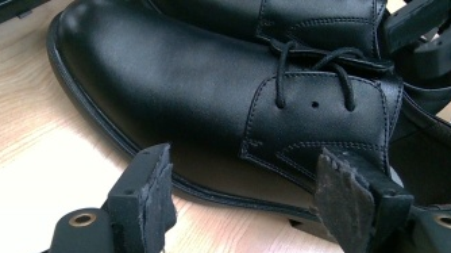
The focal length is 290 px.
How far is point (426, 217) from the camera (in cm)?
6.8
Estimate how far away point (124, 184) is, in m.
0.077
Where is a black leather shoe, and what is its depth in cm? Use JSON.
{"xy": [247, 104], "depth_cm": 16.4}
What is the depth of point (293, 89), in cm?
16.1
